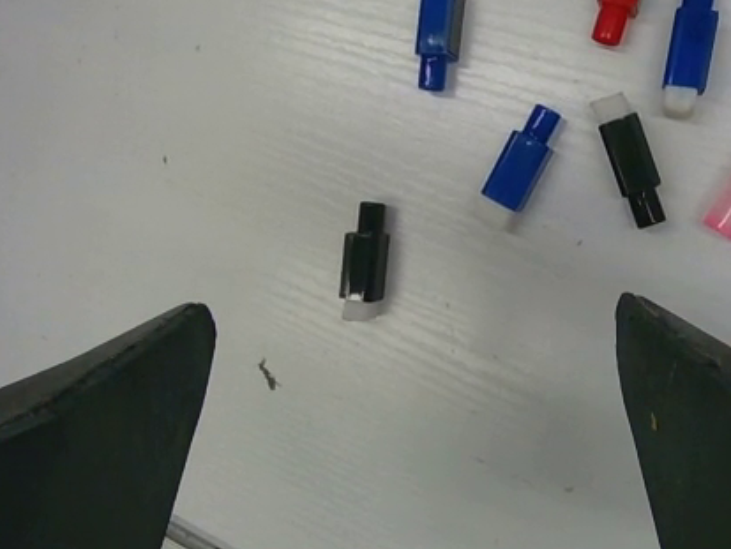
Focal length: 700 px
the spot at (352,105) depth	9.5 in
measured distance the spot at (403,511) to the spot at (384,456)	0.8 in
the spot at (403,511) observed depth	9.8 in
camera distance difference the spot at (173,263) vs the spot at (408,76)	1.8 in
